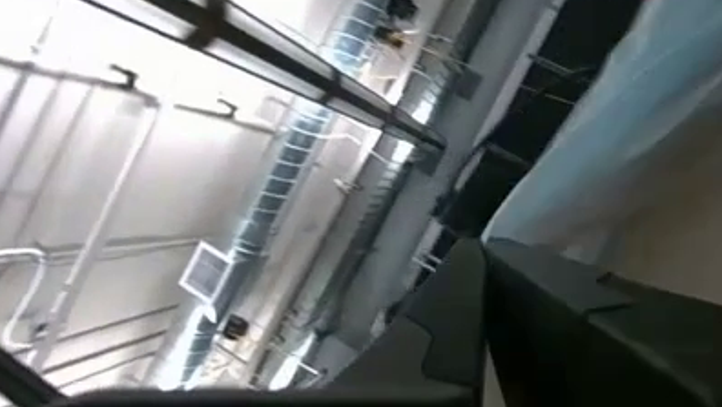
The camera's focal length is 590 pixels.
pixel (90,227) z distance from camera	11 feet
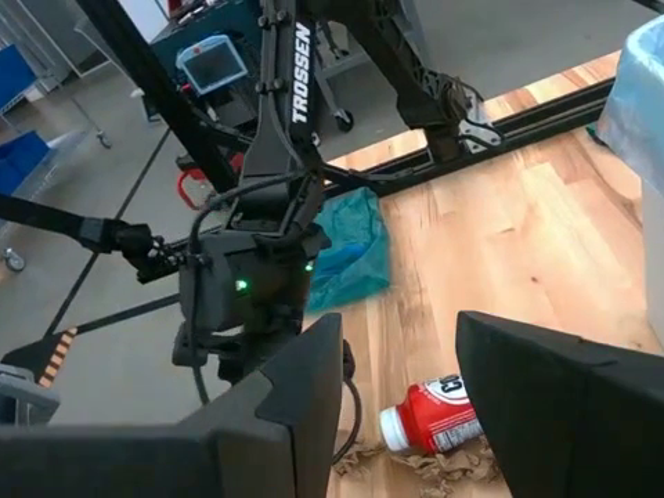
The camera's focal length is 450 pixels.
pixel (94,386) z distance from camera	7 feet
